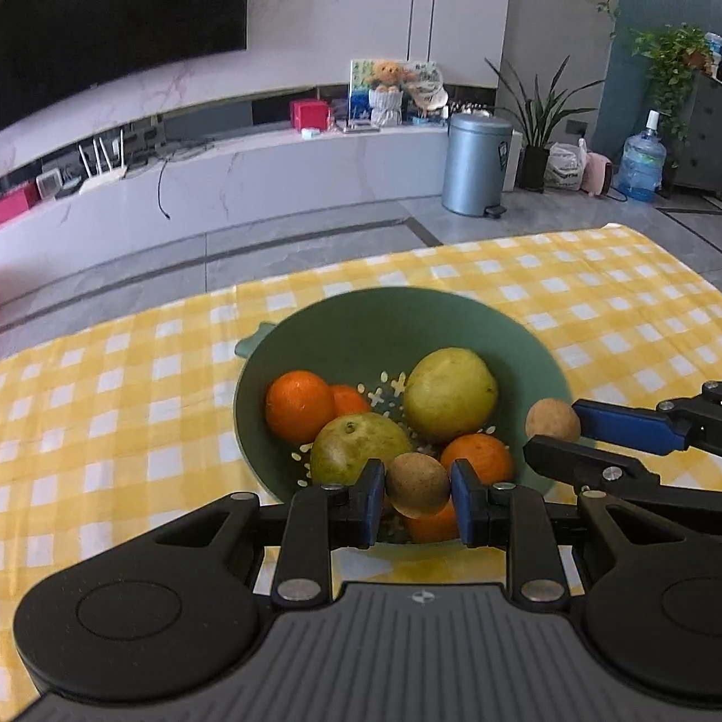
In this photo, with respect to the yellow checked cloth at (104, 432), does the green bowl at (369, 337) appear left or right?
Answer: Right
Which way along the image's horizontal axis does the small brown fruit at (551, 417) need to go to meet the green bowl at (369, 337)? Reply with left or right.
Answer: Left
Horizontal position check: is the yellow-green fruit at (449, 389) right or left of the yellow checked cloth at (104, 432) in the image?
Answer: Right
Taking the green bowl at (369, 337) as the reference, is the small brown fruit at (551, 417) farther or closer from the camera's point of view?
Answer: Closer
